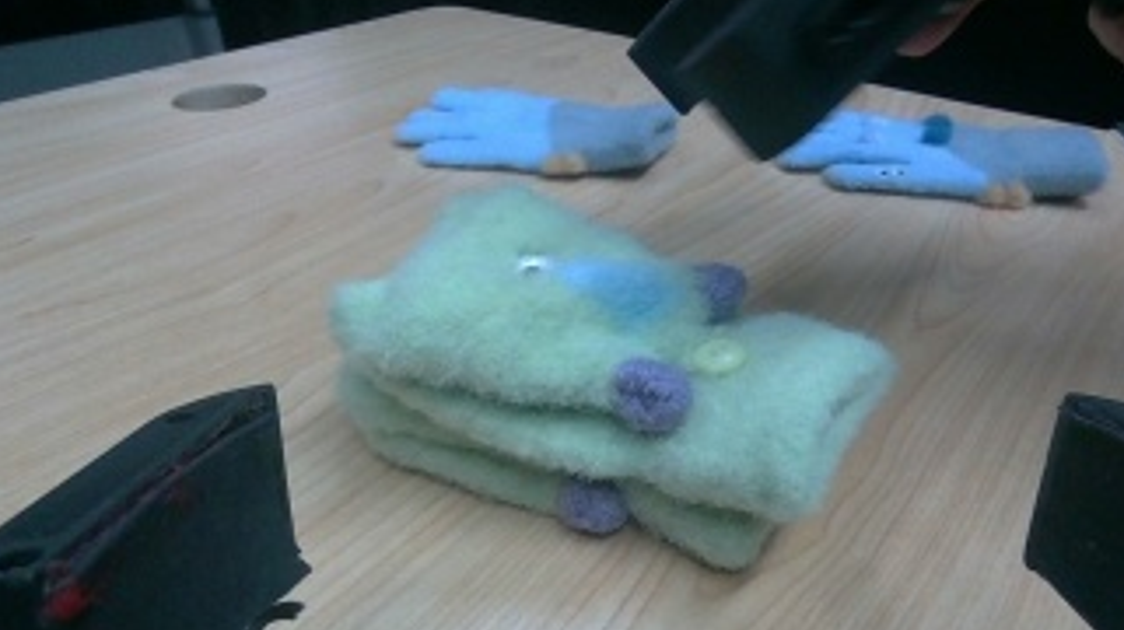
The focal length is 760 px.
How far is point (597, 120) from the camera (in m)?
0.34
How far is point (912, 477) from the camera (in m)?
0.18
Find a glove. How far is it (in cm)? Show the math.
Position in the image: (488, 127)
Edge pixels: (404, 122), (670, 145)
Span in pixels = √((670 - 404)² + (145 - 122)²) = 267 px
Actual span ≈ 12.6 cm
Depth = focal length × actual span / span in pixels = 760 × 12.6 / 267 = 35.9 cm
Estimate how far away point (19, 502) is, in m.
0.18
